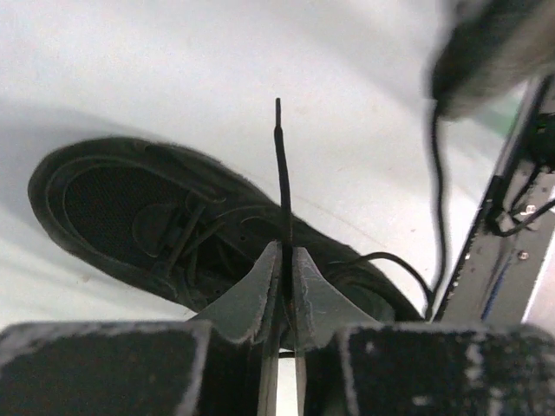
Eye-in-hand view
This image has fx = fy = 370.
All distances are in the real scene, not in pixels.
The distance of pixel (418, 131) from pixel (463, 190) is about 0.087 metres.
Between pixel (463, 190) and pixel (323, 135), the object deeper in the scene is pixel (463, 190).
Measured point to point, pixel (323, 135) and pixel (529, 223) are 0.276 metres apart.
The front-to-back separation from pixel (178, 108) back to pixel (419, 149) is 0.084 metres.
The distance from the camera to pixel (418, 131) is 0.365 metres.
The estimated depth of pixel (529, 223) from the camera is 0.415 metres.
The estimated depth of pixel (460, 321) from the camera is 0.397 metres.
